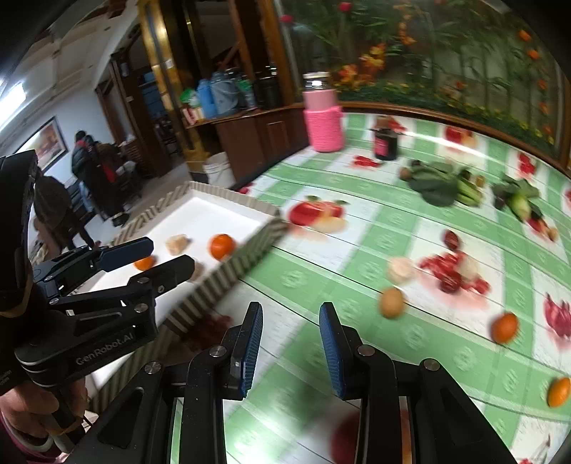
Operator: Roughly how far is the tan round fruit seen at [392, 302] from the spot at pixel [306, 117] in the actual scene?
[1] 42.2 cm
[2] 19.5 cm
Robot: 1
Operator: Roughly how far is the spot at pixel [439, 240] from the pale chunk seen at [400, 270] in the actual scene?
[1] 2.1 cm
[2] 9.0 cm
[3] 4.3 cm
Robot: 2
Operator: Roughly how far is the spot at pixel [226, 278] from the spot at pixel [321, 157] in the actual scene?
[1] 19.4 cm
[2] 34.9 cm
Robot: 2
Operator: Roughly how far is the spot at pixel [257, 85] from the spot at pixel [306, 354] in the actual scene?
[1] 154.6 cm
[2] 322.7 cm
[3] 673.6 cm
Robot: 1
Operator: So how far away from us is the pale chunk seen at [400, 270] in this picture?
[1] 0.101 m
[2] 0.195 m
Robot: 2
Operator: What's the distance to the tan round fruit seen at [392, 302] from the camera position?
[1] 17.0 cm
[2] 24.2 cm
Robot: 1
